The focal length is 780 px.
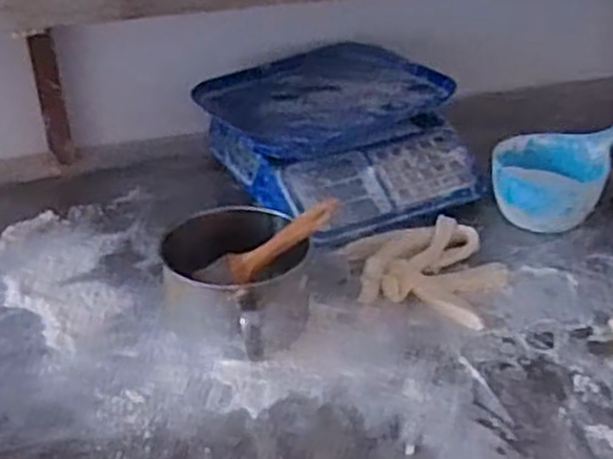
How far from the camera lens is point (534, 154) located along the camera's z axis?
3.231 feet

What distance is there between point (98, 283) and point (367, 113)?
0.395 metres

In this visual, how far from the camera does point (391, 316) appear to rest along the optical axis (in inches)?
30.83

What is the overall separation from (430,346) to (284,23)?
2.501ft

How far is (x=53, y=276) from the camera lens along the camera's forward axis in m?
0.855

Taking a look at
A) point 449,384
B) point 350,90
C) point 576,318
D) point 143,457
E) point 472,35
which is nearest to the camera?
point 143,457

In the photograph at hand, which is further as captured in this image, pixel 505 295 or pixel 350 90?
pixel 350 90

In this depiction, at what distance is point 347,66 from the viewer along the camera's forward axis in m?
1.074

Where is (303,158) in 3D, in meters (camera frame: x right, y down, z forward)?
(-0.004, -0.085, 0.928)

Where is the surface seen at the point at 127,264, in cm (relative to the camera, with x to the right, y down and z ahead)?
(-20.0, 3.9, 87.4)

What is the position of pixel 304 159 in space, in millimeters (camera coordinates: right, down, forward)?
(-2, -84, 928)

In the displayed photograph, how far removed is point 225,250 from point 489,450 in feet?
1.064

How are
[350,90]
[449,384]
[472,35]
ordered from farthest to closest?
[472,35]
[350,90]
[449,384]

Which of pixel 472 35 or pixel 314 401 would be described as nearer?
pixel 314 401

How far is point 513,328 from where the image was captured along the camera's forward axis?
0.770 meters

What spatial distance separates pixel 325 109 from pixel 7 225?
0.415 meters

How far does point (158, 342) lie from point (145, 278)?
11.2cm

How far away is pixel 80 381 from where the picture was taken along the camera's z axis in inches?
28.06

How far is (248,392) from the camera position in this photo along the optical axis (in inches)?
27.46

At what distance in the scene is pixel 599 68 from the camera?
1571 mm

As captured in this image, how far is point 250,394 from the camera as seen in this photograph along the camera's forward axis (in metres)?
0.696

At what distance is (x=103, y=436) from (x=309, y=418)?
173 millimetres

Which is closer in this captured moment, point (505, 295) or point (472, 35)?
point (505, 295)
